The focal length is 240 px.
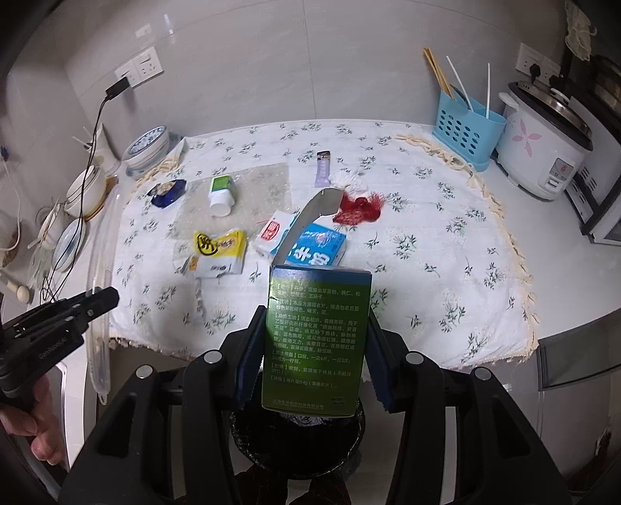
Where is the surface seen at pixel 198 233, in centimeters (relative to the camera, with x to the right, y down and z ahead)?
(-19.1, -3.2, 35.3)

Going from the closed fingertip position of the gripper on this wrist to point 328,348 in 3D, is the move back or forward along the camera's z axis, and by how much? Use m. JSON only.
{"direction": "back", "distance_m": 0.028}

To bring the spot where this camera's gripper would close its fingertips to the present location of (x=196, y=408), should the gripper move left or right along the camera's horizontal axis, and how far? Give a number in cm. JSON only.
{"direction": "left", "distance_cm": 3.4}

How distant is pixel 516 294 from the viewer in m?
0.271

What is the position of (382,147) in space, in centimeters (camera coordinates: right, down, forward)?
(14.3, -23.0, 46.9)

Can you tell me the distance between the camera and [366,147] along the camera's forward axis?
471 millimetres

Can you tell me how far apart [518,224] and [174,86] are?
0.868m

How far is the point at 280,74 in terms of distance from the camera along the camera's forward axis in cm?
44.3

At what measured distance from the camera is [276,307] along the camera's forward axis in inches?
4.13

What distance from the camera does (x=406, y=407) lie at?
0.061 m

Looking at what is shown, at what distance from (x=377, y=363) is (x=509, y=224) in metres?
0.441

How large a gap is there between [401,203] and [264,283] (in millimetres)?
255

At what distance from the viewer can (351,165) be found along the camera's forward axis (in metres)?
0.442

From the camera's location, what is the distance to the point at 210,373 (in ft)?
0.214

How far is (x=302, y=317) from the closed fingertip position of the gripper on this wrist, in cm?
2.8

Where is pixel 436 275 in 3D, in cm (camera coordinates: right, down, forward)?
(16.9, 3.1, 30.6)

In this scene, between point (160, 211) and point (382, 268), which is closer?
point (382, 268)

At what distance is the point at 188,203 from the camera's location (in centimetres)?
43.0

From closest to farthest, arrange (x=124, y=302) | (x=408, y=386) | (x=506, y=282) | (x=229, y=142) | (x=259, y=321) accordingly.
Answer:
(x=408, y=386)
(x=259, y=321)
(x=506, y=282)
(x=124, y=302)
(x=229, y=142)

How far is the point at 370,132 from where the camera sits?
1.645ft

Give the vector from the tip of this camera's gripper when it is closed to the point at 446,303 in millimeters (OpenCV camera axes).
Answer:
(173, 30, 153)

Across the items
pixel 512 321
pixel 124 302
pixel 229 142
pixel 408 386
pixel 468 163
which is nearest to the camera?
pixel 408 386

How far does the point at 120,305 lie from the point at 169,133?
53.0 cm

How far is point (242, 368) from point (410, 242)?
319 mm

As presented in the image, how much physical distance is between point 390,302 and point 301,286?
222mm

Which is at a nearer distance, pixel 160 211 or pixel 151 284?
pixel 151 284
